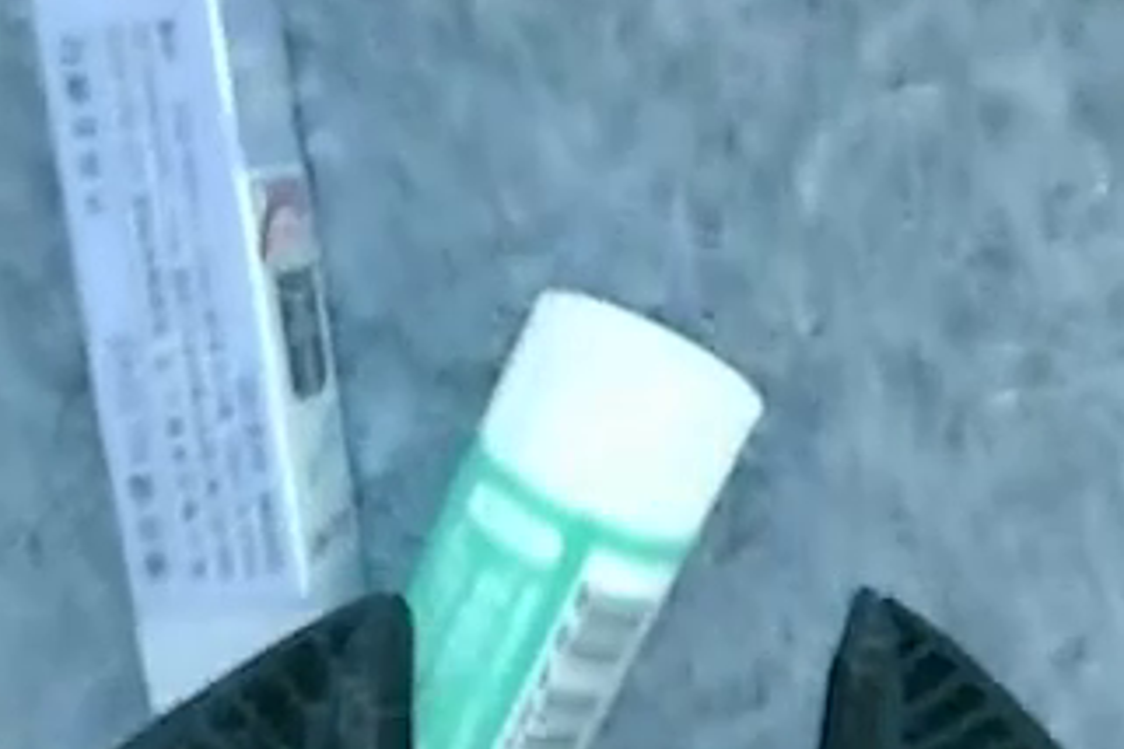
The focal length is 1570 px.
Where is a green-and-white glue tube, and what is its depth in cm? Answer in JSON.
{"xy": [558, 561], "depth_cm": 12.3}
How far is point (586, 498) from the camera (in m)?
0.12
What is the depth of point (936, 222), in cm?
13.2
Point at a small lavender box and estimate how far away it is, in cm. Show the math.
Location: (194, 330)
Opposite edges: (87, 338), (332, 297)
Size in the image = √((332 − 87)² + (338 − 297)²) = 248 px
True size ≈ 2.2 cm
Depth = focal length × true size / size in the image = 1570 × 2.2 / 248 = 13.9 cm
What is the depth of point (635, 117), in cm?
13.5
